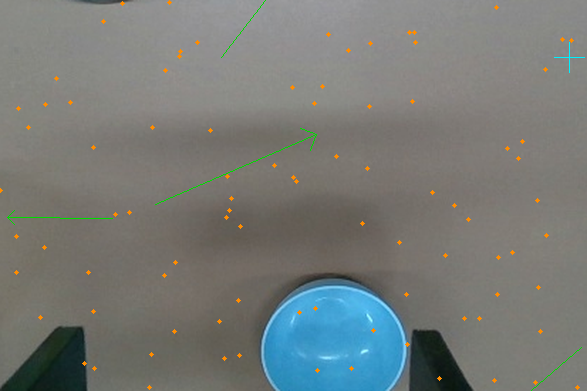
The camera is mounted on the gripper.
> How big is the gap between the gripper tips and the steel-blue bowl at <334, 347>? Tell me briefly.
Roughly 0.423m.
